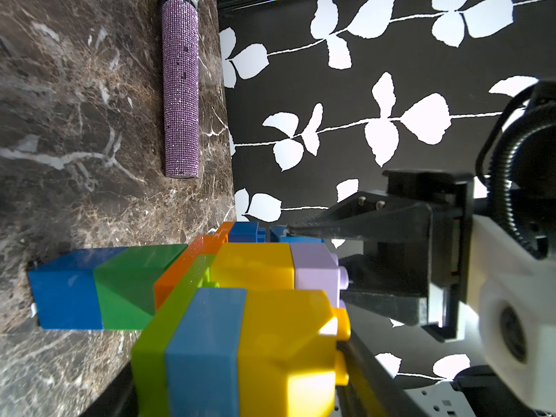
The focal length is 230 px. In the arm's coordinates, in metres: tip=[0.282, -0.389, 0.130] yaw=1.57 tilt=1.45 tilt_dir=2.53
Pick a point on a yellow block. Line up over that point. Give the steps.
Yellow block: at (248, 265)
Where the gripper would land: (17, 334)
Offset right in the image ~ -0.001 m
Offset up in the image ~ 0.026 m
Image right, in the arm's axes = (cos(yaw), sin(yaw)) = (cos(1.57), sin(1.57)) = (0.001, 1.000)
Image up, in the arm's axes = (-sin(yaw), cos(yaw)) = (-1.000, 0.001)
Move = offset right * image right + offset up * image up = -0.001 * (0.001, 1.000) + 0.026 * (-1.000, 0.001) = (-0.026, -0.001) m
New position = tip + move = (0.282, -0.389) + (-0.026, -0.001) = (0.256, -0.390) m
Distance to move = sqrt((-0.026)**2 + (-0.001)**2) = 0.026 m
Lined up already (within 0.02 m)? 0.026 >= 0.02, so no
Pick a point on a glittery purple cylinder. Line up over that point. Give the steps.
Glittery purple cylinder: at (186, 70)
Where the gripper would land: (17, 334)
Offset right in the image ~ 0.043 m
Offset up in the image ~ 0.242 m
Image right, in the arm's axes = (cos(yaw), sin(yaw)) = (cos(1.57), sin(1.57)) = (0.001, 1.000)
Image up, in the arm's axes = (-sin(yaw), cos(yaw)) = (-1.000, 0.001)
Move = offset right * image right + offset up * image up = 0.043 * (0.001, 1.000) + 0.242 * (-1.000, 0.001) = (-0.242, 0.043) m
New position = tip + move = (0.282, -0.389) + (-0.242, 0.043) = (0.040, -0.346) m
Distance to move = sqrt((-0.242)**2 + 0.043**2) = 0.246 m
Lined up already (within 0.02 m)? 0.246 >= 0.02, so no
